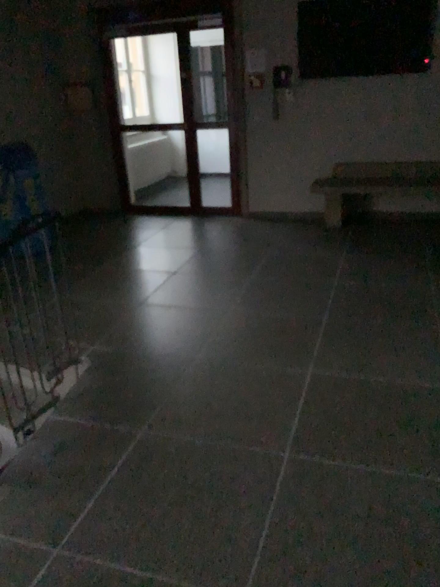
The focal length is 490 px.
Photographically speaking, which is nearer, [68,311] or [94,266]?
[68,311]

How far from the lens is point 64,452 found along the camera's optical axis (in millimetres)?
2209

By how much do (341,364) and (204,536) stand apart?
1310 millimetres

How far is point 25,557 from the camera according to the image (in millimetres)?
1708

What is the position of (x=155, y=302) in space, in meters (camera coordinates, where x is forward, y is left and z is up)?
(3.67, 0.47, -0.12)

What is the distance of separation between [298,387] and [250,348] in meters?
0.49

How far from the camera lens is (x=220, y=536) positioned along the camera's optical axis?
1.74 meters

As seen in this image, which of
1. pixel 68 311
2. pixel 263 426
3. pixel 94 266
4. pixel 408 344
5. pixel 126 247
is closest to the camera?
pixel 263 426

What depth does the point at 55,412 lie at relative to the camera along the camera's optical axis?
2.50 metres

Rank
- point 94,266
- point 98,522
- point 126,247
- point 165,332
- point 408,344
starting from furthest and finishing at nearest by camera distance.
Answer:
point 126,247, point 94,266, point 165,332, point 408,344, point 98,522

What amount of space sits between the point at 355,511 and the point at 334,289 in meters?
2.12

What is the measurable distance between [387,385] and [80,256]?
329cm

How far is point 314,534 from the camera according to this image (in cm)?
172

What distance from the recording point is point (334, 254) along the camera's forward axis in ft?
14.5

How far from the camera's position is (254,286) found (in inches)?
151

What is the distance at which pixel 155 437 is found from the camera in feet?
7.41

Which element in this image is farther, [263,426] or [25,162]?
[25,162]

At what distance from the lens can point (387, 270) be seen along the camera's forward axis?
4.00 metres

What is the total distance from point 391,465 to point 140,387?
4.32 feet

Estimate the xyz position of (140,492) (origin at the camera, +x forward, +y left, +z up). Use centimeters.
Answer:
(196, 31, -82)

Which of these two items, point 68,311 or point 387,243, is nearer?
point 68,311

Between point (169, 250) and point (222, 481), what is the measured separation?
3051 mm

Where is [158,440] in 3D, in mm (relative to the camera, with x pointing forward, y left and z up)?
(2244, 277, -696)
